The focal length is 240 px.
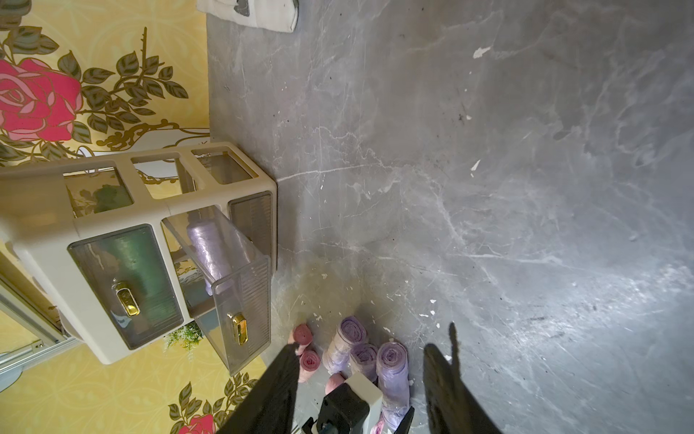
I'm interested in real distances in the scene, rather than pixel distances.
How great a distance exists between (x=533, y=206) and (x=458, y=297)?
9.8 centimetres

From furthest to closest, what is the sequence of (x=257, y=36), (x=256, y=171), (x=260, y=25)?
1. (x=256, y=171)
2. (x=257, y=36)
3. (x=260, y=25)

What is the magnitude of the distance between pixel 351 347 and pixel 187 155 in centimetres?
36.1

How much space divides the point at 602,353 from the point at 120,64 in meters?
0.67

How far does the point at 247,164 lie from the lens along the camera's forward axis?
1.310 ft

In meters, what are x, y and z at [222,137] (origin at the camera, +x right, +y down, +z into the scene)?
(-0.266, -0.151, 0.489)

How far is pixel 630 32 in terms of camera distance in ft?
0.38

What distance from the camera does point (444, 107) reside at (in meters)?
0.18

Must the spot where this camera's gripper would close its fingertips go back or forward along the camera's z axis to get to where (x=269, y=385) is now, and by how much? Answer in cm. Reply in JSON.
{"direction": "back", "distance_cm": 2.3}

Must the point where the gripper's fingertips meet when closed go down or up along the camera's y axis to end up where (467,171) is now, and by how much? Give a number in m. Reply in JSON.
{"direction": "up", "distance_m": 0.083}

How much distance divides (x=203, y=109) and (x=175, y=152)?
19.2 cm

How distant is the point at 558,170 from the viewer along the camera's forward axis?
148mm

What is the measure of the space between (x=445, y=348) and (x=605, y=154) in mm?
199

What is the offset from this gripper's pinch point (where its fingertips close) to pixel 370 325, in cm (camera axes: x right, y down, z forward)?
(2.1, 8.3, 23.1)

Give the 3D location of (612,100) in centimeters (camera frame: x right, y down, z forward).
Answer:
(13.3, -5.7, 12.5)

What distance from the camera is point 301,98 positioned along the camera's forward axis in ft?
0.94

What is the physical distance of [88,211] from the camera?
0.26 m

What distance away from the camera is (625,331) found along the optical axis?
0.15 metres

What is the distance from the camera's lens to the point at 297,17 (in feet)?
0.82

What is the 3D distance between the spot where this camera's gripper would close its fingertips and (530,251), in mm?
147

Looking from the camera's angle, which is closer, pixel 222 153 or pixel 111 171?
pixel 111 171

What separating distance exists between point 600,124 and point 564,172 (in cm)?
2.7

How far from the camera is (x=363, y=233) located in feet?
0.93

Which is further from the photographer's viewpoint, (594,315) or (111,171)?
(111,171)

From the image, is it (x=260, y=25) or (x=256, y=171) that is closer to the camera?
(x=260, y=25)

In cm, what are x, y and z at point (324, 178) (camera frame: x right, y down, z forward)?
(-3.7, -4.6, 30.2)

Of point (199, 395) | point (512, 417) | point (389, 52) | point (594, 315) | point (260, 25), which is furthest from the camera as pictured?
point (199, 395)
